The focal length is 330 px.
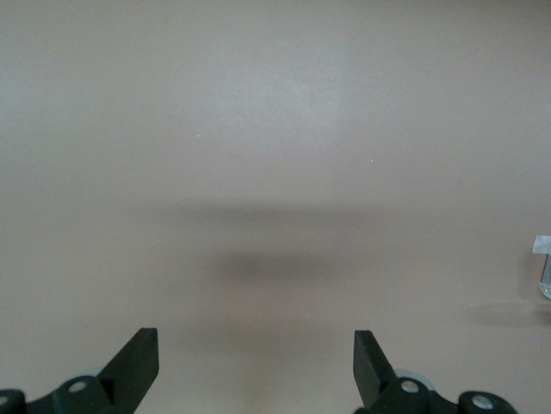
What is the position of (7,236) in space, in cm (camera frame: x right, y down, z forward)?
(-44.9, 4.3, 54.8)

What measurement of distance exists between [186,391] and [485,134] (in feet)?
2.19

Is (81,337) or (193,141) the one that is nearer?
(193,141)

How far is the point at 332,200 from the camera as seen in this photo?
1.760 feet

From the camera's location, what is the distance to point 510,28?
0.49 m

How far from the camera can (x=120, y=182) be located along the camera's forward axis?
1.743ft

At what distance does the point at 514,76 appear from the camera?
50.0 centimetres

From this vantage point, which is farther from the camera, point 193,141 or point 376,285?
point 376,285

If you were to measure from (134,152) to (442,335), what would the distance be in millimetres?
602

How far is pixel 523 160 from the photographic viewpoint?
52.4 centimetres

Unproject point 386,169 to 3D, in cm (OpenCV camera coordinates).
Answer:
(17.1, -6.5, 52.7)

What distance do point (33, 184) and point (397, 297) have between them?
628mm

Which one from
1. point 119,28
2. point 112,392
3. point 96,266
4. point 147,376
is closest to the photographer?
point 112,392

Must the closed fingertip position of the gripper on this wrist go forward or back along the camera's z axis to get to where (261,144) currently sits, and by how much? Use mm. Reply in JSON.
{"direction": "forward", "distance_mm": 356}

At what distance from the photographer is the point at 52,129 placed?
0.52 m

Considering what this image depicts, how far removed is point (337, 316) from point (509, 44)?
19.66 inches

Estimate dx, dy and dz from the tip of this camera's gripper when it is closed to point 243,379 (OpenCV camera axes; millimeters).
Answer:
(-53, 241, 434)

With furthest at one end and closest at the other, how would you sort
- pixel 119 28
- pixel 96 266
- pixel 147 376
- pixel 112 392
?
pixel 96 266 > pixel 119 28 > pixel 147 376 > pixel 112 392

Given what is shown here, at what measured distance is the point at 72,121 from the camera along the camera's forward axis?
1.683 ft

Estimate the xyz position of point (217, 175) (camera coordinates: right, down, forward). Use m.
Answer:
(-0.096, -0.056, 0.529)

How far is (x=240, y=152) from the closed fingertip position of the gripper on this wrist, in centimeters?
39.2

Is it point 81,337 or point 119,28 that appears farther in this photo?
point 81,337

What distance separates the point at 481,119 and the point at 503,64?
0.274 feet

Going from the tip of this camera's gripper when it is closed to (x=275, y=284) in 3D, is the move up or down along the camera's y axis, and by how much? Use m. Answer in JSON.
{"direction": "down", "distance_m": 0.061}

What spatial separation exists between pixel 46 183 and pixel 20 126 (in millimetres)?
94

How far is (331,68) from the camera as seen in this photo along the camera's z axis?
1.635ft

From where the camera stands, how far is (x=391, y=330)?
22.82 inches
